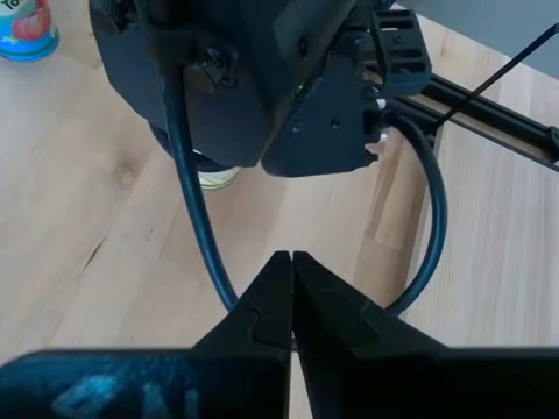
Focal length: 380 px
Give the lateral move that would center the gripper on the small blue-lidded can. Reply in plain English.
Probably 0.228 metres to the left.
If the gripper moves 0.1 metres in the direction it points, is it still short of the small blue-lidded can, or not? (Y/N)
Y.
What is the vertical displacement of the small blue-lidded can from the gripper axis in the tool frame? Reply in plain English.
That's 0.093 metres up, gripper frame.
